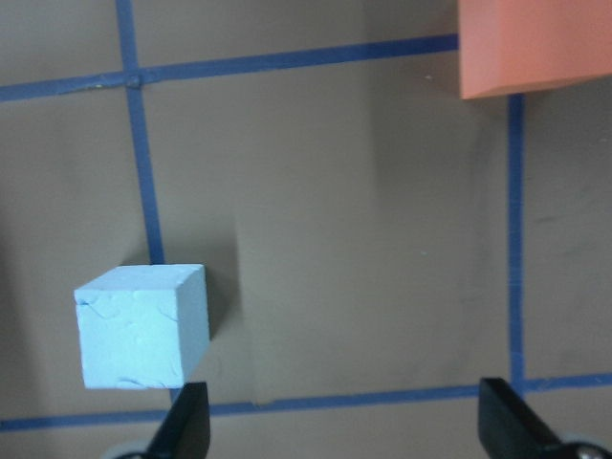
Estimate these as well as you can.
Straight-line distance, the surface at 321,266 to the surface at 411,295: 6.5 cm.
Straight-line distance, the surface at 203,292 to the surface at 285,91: 14.3 cm.
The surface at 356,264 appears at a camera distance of 30.1 cm.
